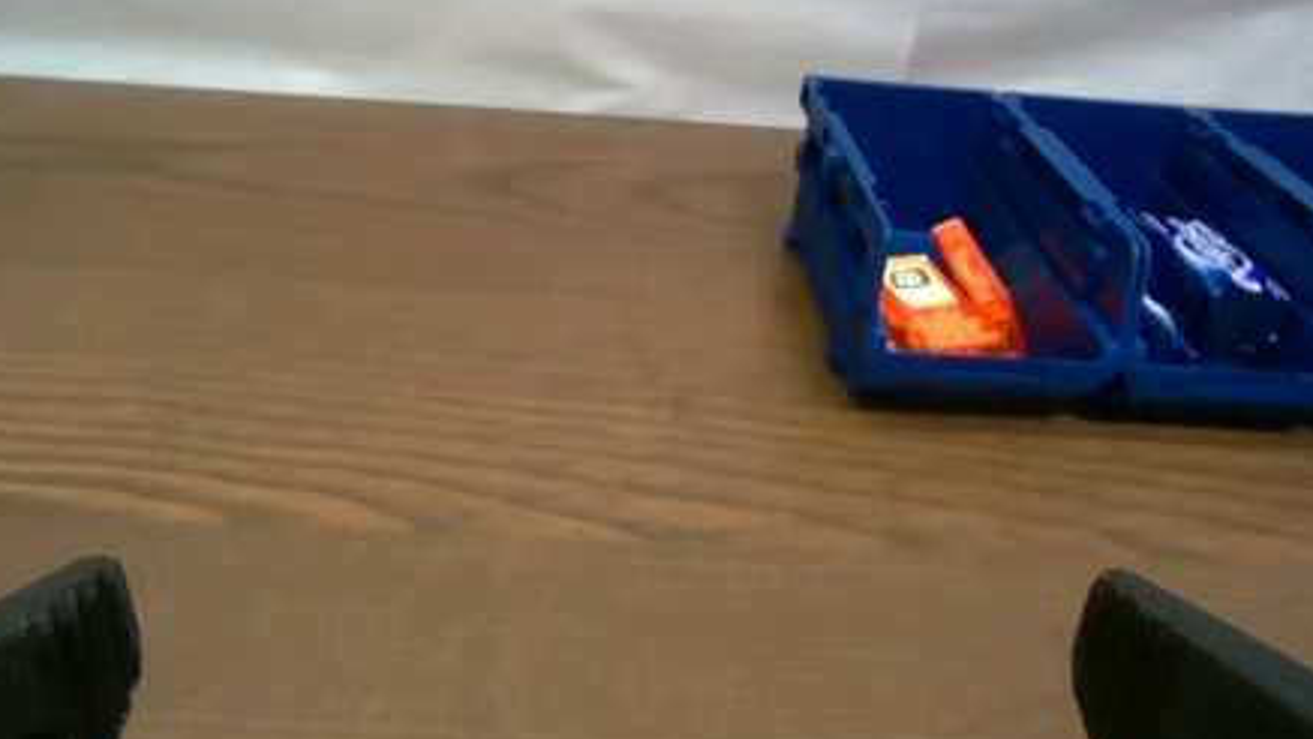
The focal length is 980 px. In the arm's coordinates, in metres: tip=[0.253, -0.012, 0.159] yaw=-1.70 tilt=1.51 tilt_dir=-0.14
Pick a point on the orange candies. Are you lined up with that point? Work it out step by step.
Orange candies: at (947, 295)
Going straight down, the gripper lands: below the picture
Error right in the picture: about 0.146 m
Error up in the picture: about 0.289 m
Picture right, in the arm's axes = (cos(yaw), sin(yaw)) = (cos(-1.70), sin(-1.70)) = (-0.129, -0.992)
Picture up, in the arm's axes = (-sin(yaw), cos(yaw)) = (0.992, -0.129)
Move = error right * picture right + error up * picture up = 0.146 * (-0.129, -0.992) + 0.289 * (0.992, -0.129) = (0.268, -0.182) m
Goal = tip + move = (0.253, -0.012) + (0.268, -0.182) = (0.521, -0.194) m
Distance to move = sqrt(0.268^2 + (-0.182)^2) = 0.324 m
Lined up (within 0.02 m)? 0.324 >= 0.02, so no
